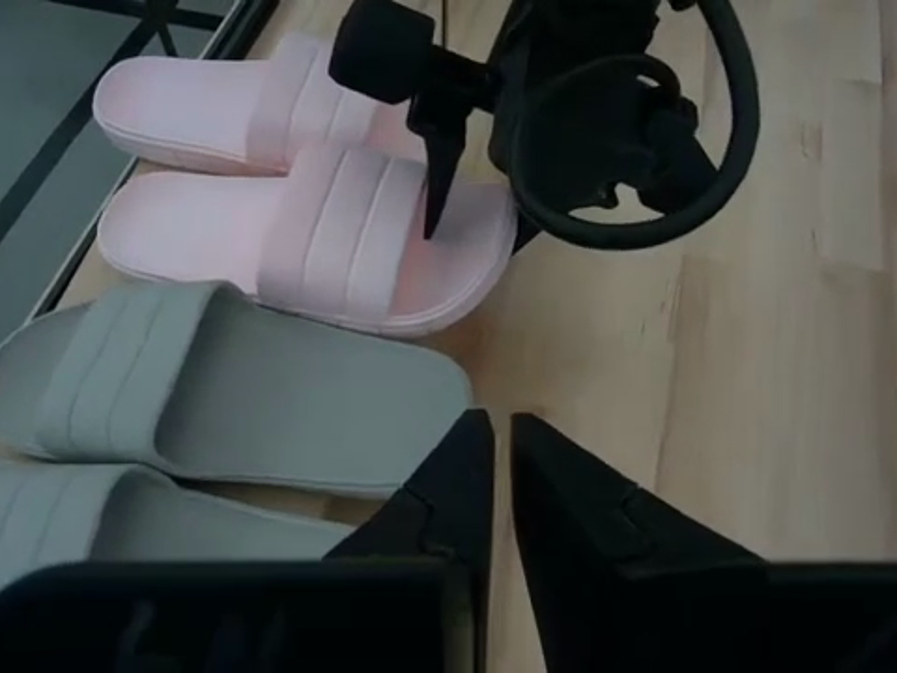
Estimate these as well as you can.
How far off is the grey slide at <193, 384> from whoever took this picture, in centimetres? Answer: Depth: 29.9 centimetres.
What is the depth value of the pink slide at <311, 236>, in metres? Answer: I'd estimate 0.317 metres.
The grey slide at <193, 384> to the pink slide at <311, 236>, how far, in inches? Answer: It's about 3.8 inches.
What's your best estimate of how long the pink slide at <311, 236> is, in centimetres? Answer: I'd guess 23.2 centimetres.
